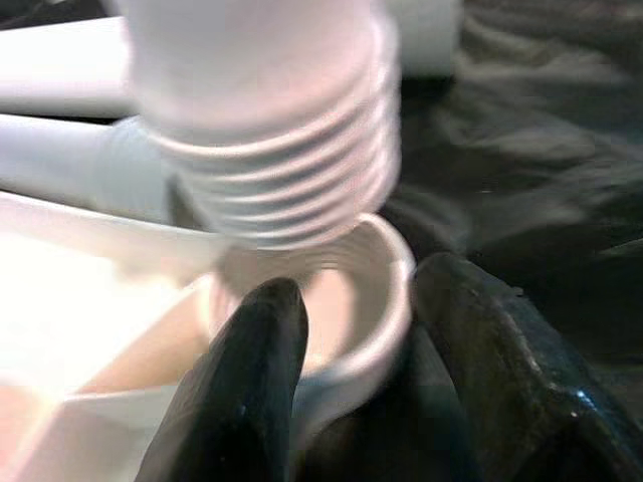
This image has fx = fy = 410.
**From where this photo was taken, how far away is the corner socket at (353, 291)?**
Roughly 141 millimetres from the viewpoint.

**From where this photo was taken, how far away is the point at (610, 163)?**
Roughly 169 millimetres from the viewpoint.

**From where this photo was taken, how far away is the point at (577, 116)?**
Roughly 189 millimetres from the viewpoint.

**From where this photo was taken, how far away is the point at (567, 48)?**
Roughly 221 millimetres from the viewpoint.

